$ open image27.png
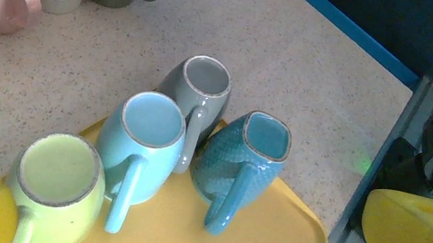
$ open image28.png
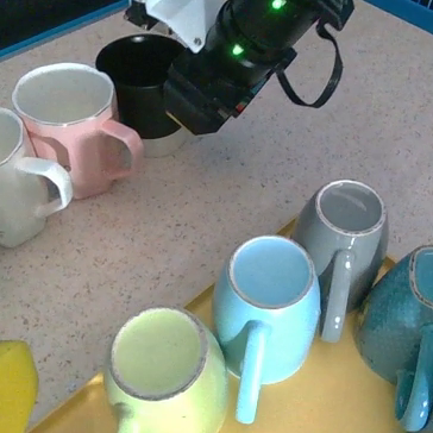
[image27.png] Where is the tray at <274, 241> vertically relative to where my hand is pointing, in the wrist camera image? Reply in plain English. Aligning the fingers with the tray at <274, 241>, as seen in the wrist camera, takes a vertical move of 25.4 cm down.
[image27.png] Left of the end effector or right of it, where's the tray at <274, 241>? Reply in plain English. With the gripper as reference, the tray at <274, 241> sits to the right.
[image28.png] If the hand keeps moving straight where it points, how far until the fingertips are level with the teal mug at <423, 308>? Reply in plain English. The teal mug at <423, 308> lies ahead of the gripper tips, along the gripper axis, by 16.3 cm.
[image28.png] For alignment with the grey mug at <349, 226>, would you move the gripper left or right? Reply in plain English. Relative to the end effector, the grey mug at <349, 226> falls on the right.
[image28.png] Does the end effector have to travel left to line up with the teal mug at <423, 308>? no
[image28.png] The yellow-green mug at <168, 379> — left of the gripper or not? yes
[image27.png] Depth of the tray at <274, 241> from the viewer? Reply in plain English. From where the picture was taken, the tray at <274, 241> is about 37.5 cm away.
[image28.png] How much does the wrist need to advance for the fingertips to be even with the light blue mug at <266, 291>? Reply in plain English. Along the tool axis, the light blue mug at <266, 291> sits beyond the tool tip by 16.6 cm.
